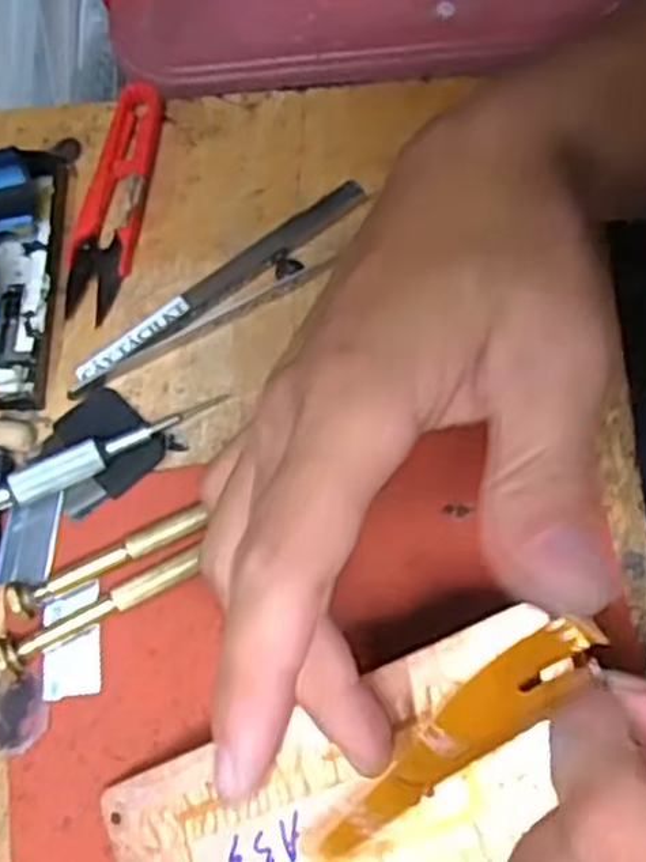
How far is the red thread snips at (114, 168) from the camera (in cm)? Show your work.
Edge pixels: (155, 88), (95, 326)
Physical size across the view ≈ 9.5 cm
Size in pixels = √((155 - 95)² + (326 - 88)²) = 245 px
Focal length ≈ 940 px
Depth = focal length · physical size / size in pixels = 940 · 9.5 / 245 = 36.4 cm
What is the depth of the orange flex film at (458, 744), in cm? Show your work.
Edge pixels: (318, 845), (600, 633)
Physical size across the view ≈ 9.0 cm
Size in pixels = √((600 - 318)² + (845 - 633)²) = 353 px
Depth = focal length · physical size / size in pixels = 940 · 9.0 / 353 = 24.0 cm
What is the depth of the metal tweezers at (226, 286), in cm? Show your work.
Edge pixels: (72, 397), (367, 194)
Physical size across the view ≈ 13.4 cm
Size in pixels = √((367 - 72)² + (397 - 194)²) = 358 px
Depth = focal length · physical size / size in pixels = 940 · 13.4 / 358 = 35.2 cm
